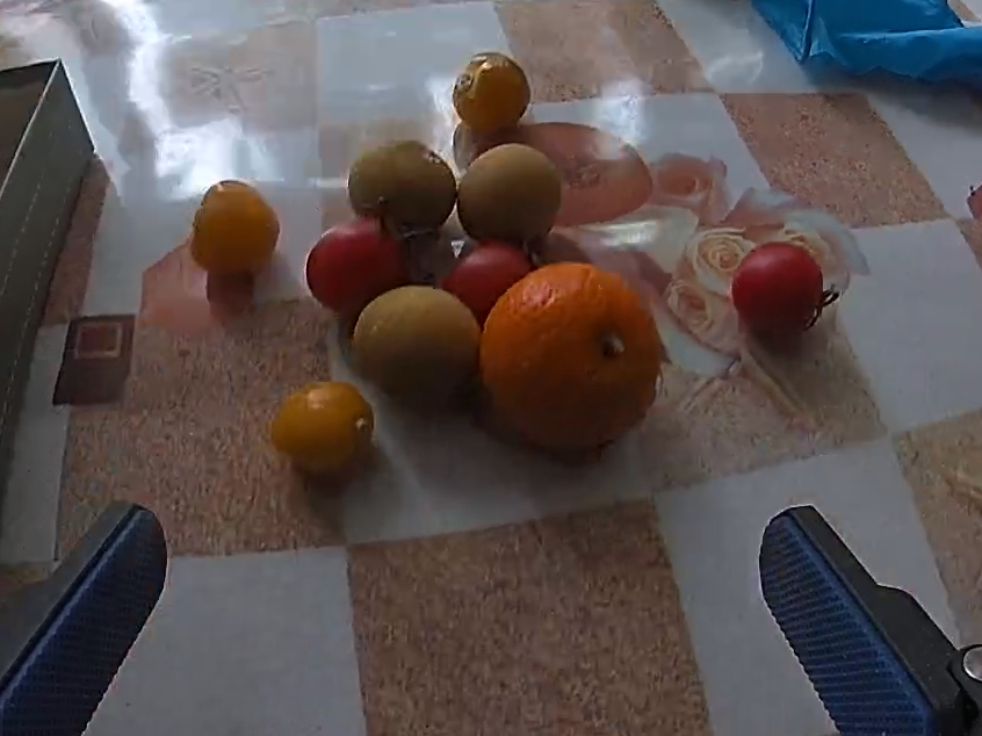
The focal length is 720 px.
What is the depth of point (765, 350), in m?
0.167
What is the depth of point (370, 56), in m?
0.232
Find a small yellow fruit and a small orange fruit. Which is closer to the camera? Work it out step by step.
Small yellow fruit: at (493, 87), depth ≈ 19.5 cm
Small orange fruit: at (235, 224), depth ≈ 16.5 cm
Compare the depths: 16.5 < 19.5
Answer: small orange fruit
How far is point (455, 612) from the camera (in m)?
0.132
